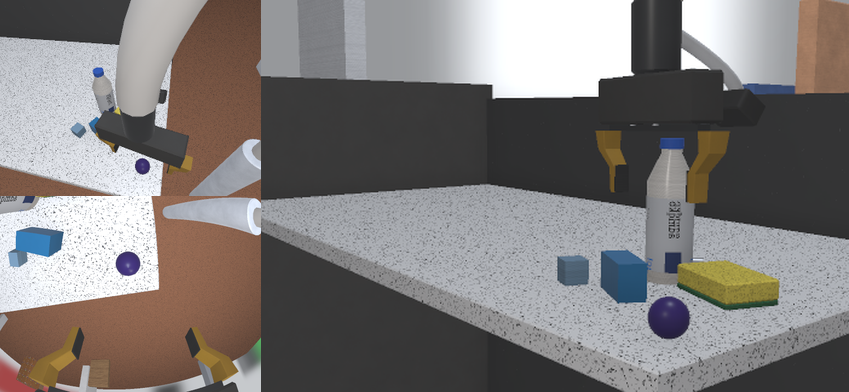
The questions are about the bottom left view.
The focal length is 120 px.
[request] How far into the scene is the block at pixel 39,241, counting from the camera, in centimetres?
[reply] Roughly 13.4 centimetres
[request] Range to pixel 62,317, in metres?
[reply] Roughly 1.167 metres
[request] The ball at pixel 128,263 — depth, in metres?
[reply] Roughly 0.172 metres
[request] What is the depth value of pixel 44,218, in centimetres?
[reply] Roughly 14.8 centimetres
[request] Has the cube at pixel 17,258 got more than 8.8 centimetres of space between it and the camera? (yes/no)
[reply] Yes
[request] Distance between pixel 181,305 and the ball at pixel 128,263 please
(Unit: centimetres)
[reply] Roughly 109.3 centimetres
